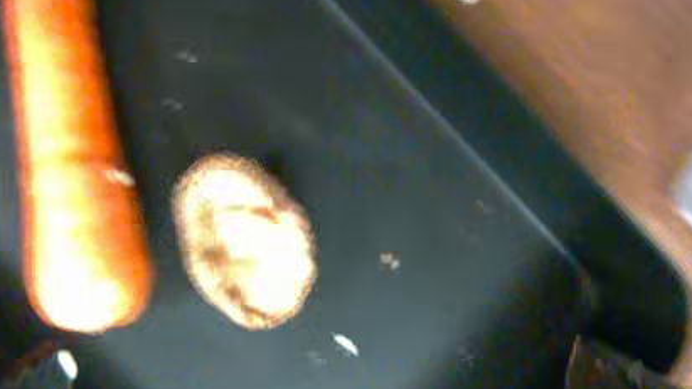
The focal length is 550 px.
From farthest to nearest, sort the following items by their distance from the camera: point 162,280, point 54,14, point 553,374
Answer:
point 553,374, point 162,280, point 54,14

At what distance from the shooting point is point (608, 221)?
18.2cm

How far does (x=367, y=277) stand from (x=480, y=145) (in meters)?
0.06

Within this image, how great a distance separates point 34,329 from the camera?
0.18 metres

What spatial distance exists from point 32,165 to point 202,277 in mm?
62

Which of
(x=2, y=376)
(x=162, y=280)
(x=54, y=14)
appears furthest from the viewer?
(x=162, y=280)

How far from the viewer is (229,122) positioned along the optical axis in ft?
0.63

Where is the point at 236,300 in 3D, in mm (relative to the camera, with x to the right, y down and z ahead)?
(-35, 33, 173)

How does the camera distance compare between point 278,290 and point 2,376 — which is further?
point 278,290

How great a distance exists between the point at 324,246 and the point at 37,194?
0.310ft

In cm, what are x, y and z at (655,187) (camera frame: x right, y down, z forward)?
(12.2, -0.3, 22.0)

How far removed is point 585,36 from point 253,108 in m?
0.13

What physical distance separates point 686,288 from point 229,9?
6.91 inches

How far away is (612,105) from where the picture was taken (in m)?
0.22

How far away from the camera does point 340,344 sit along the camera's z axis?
199 millimetres

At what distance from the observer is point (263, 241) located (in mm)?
173

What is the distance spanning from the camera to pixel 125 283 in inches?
6.23

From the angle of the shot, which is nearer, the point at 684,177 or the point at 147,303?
the point at 147,303

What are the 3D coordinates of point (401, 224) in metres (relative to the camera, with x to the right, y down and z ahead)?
(0.020, 0.011, 0.202)

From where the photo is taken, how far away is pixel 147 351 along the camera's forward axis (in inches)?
7.29

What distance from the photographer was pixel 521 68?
210 mm

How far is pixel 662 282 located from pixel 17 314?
0.21 meters

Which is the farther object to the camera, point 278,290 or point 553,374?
point 553,374
